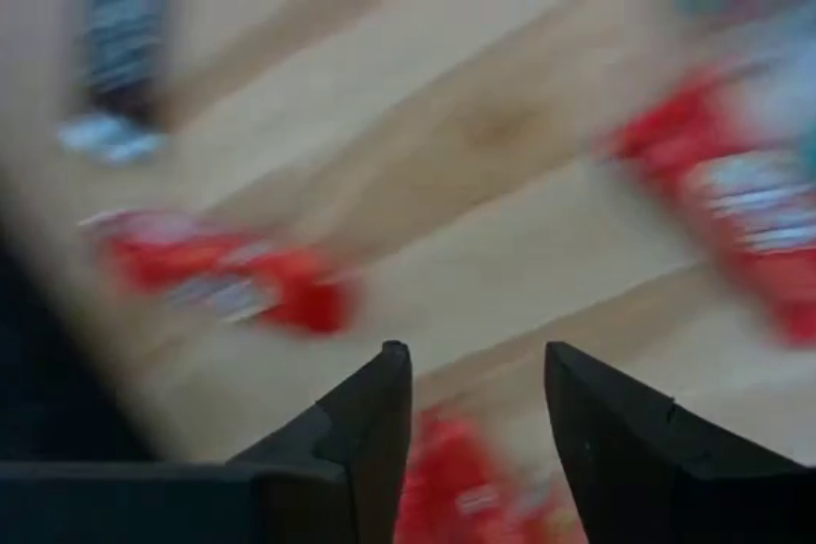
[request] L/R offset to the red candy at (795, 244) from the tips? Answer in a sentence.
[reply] The lateral offset of the red candy at (795, 244) from the gripper fingertips is 9cm to the right.
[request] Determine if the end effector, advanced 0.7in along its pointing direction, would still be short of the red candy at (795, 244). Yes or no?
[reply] yes
